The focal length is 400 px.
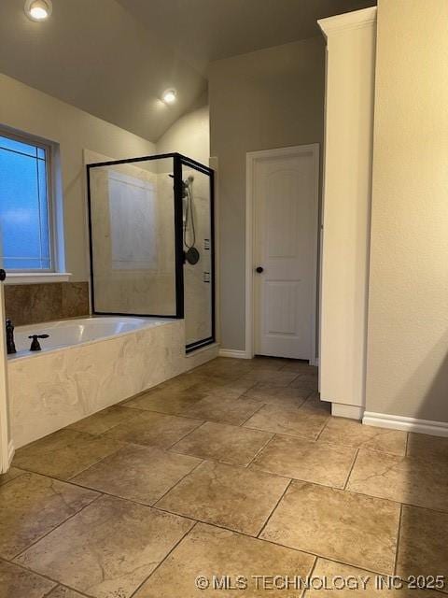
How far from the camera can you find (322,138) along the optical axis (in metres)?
3.57

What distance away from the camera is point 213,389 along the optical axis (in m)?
3.06

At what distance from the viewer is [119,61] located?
138 inches

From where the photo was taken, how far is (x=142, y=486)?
1.72 meters

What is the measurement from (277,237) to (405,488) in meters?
2.61

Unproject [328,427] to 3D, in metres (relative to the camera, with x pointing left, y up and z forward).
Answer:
(-0.60, -0.75, 2.35)

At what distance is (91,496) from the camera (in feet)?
5.38

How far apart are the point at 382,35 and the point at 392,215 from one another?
96 cm

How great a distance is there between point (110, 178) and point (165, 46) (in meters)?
1.28

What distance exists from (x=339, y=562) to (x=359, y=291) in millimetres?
1476

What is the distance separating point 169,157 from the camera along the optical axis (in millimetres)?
3381

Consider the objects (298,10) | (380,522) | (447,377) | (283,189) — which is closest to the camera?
(380,522)

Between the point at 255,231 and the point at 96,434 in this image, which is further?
the point at 255,231

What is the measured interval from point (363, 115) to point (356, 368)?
1467 millimetres

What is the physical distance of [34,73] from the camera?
308 centimetres

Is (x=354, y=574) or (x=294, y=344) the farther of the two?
(x=294, y=344)

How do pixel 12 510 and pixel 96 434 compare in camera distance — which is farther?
pixel 96 434

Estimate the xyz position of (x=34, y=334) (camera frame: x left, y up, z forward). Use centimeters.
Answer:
(143, -26, 305)

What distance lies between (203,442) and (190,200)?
88.9 inches

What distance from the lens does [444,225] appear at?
212 cm

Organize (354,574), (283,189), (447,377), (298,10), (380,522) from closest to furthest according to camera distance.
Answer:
(354,574)
(380,522)
(447,377)
(298,10)
(283,189)

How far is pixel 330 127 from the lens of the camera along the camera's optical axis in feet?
7.77

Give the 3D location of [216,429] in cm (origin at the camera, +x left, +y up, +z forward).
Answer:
(5, -74, 231)
